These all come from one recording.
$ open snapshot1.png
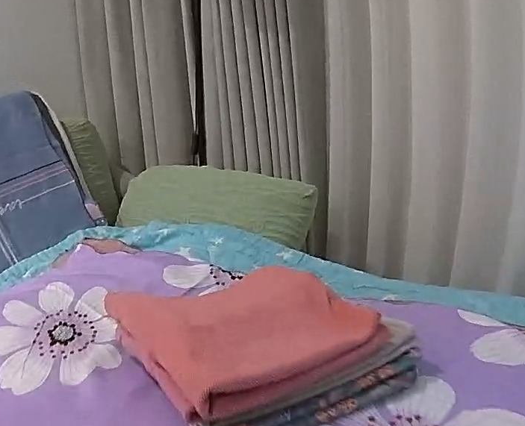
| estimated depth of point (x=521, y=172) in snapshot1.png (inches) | 33.1 |
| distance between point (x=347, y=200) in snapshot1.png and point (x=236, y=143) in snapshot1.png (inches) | 12.9 |
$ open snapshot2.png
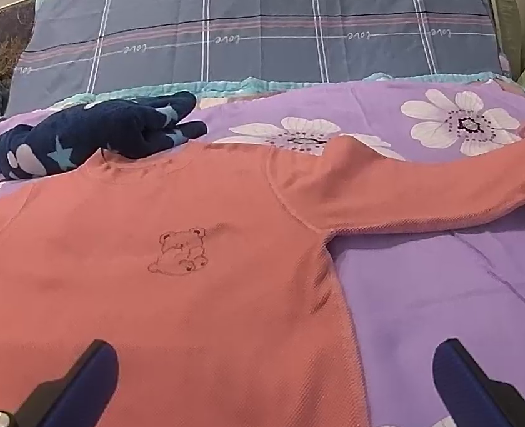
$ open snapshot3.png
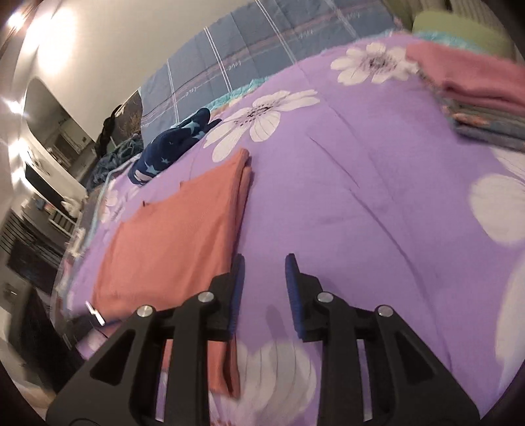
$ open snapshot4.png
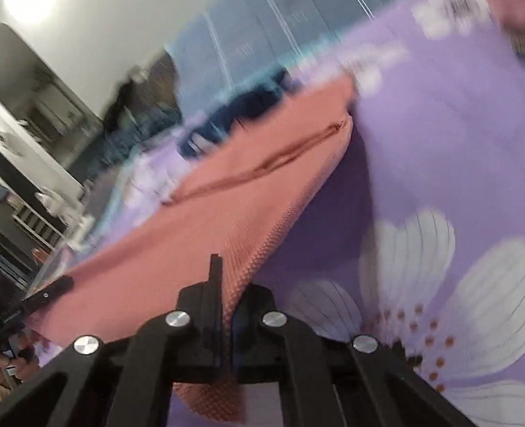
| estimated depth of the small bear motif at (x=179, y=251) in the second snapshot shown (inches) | 12.4 |
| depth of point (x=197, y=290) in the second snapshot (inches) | 10.8 |
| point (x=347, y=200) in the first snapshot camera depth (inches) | 43.9 |
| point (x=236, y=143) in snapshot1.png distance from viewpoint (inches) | 47.7 |
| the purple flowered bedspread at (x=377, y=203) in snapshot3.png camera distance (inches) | 4.9 |
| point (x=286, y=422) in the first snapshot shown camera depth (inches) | 13.0 |
